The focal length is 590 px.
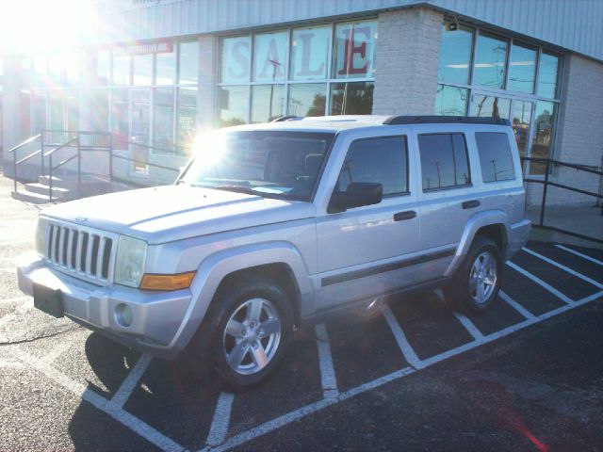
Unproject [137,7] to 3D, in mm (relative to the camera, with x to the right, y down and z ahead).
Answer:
(-4264, -5681, 15398)

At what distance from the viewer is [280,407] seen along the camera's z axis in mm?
3883

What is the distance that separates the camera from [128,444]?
3361 millimetres

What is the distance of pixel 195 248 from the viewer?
369 cm

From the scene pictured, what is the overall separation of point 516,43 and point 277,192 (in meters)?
10.1

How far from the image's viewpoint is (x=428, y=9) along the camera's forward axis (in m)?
9.85

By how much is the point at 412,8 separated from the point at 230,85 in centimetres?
520

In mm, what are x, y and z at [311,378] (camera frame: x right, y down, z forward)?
(73, 1116, 4355)

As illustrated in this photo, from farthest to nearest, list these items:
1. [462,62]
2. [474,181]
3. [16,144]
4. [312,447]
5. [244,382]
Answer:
[16,144]
[462,62]
[474,181]
[244,382]
[312,447]

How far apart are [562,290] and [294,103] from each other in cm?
694

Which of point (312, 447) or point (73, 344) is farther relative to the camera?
point (73, 344)

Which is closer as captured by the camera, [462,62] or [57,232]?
[57,232]

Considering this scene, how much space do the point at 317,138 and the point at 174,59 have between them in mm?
11636

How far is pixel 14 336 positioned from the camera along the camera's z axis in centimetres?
495

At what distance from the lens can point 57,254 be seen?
169 inches

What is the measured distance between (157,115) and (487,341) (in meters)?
12.6

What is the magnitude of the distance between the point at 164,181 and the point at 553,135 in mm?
9722

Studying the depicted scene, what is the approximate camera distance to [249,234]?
3945 mm

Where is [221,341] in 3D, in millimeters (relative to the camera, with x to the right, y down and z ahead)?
(-521, 755, 3883)

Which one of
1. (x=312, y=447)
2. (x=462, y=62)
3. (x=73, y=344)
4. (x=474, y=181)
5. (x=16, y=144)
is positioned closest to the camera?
(x=312, y=447)

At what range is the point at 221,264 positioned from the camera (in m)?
3.76

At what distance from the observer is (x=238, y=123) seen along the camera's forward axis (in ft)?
44.7

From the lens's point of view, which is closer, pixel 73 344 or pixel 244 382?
pixel 244 382
